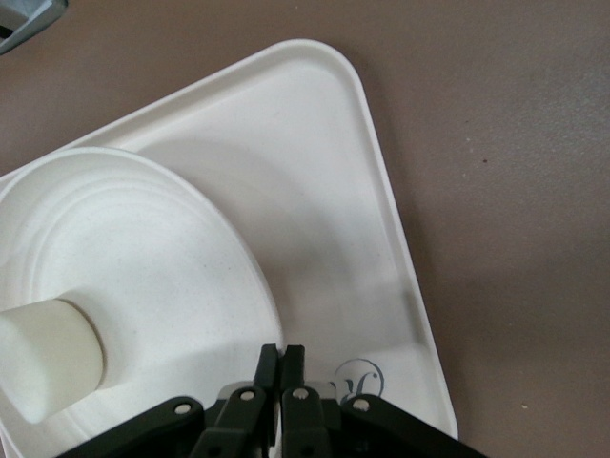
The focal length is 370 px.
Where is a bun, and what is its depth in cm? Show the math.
Location: (48, 358)
Endpoints: (51, 300), (51, 415)
Span in the image = 415 − 300 = 115 px
Real span ≈ 5.4 cm
Distance from the camera = focal length × real span ÷ span in the image = 370 × 5.4 ÷ 115 = 17.4 cm
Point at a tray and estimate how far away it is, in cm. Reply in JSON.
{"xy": [323, 163], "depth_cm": 18.3}
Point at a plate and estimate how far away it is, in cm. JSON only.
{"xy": [143, 248], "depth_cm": 17.7}
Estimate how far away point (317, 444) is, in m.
0.087
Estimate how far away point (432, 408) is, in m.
0.176
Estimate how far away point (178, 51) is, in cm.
20.7
